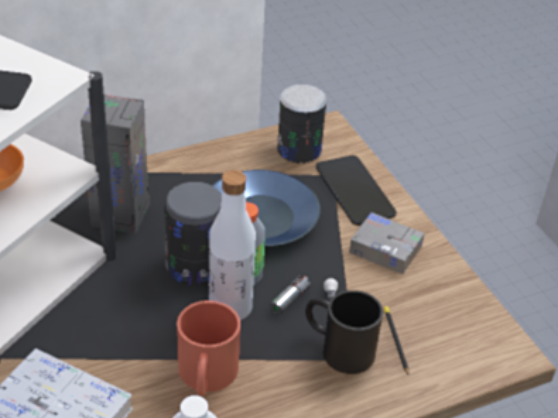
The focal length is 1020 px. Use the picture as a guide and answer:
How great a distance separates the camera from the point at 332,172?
165.1cm

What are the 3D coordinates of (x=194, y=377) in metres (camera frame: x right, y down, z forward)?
(-0.109, 0.216, 1.294)

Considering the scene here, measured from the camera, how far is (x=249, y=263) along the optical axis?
1345mm

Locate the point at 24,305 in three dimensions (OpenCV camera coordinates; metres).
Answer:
(-0.348, 0.132, 1.390)

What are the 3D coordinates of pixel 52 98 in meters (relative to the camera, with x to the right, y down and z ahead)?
(-0.273, -0.134, 1.245)

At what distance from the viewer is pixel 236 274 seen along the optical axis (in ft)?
4.411

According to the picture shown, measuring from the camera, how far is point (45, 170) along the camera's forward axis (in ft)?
4.517

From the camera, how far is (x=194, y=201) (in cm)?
139.2

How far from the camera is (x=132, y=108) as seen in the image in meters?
1.437

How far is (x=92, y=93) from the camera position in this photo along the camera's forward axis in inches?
50.90

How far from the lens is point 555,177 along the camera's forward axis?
2.565 m

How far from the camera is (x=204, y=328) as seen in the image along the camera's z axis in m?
1.338
